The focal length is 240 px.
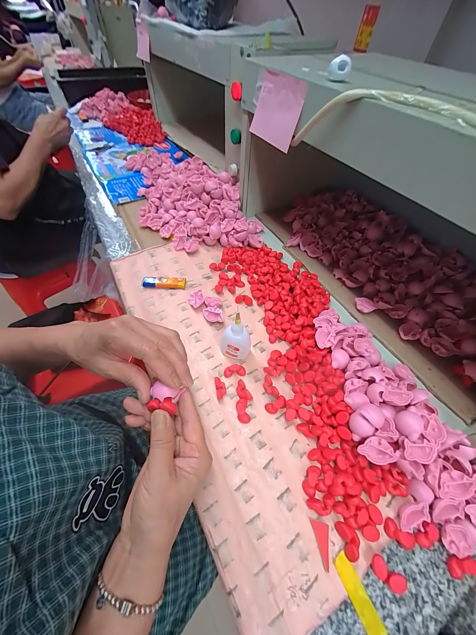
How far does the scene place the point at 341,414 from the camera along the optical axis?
0.975 feet

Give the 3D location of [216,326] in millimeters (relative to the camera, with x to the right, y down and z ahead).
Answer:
(-36, 16, 401)

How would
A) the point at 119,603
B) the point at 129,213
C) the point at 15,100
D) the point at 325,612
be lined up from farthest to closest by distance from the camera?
the point at 15,100
the point at 129,213
the point at 325,612
the point at 119,603

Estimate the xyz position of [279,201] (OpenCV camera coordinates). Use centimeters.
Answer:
(11.3, -31.7, 65.2)

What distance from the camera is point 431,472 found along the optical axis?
26.6cm

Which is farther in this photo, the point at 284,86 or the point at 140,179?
the point at 140,179

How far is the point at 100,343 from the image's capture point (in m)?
0.240

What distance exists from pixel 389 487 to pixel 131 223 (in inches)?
26.80

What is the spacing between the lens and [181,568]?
0.320 metres

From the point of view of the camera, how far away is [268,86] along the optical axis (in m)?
0.357

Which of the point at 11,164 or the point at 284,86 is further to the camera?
the point at 11,164

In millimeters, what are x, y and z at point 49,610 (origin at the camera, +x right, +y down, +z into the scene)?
(-126, 197, 159)

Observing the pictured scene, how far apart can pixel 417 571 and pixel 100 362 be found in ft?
1.282

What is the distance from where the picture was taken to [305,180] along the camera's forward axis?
0.538 metres

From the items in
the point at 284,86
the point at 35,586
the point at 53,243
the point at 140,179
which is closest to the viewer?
the point at 35,586

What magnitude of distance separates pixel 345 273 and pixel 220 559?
0.456m

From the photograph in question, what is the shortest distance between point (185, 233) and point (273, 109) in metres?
0.273

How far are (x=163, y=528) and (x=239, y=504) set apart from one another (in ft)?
0.308

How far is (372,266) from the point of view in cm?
46.3

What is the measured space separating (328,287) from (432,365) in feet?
0.662

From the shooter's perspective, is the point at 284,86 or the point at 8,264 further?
the point at 8,264

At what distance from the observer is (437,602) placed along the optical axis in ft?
0.755

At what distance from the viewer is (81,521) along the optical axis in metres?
0.217
